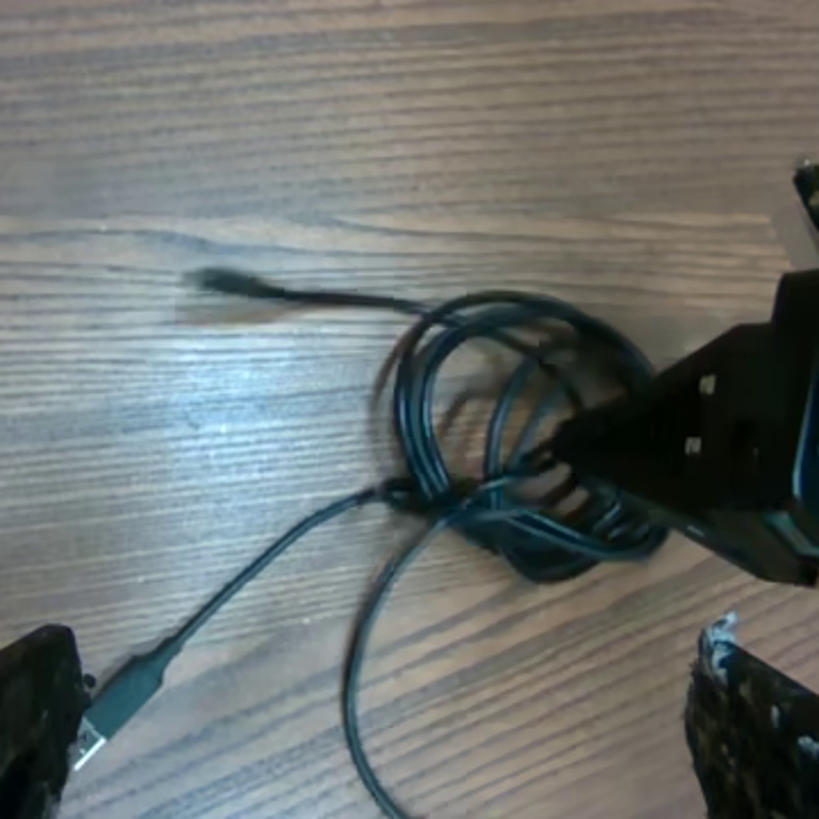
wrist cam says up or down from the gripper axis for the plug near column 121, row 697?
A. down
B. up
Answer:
A
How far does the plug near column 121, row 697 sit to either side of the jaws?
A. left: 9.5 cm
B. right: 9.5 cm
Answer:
A
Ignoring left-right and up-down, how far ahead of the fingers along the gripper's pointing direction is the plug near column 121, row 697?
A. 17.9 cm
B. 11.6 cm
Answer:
B
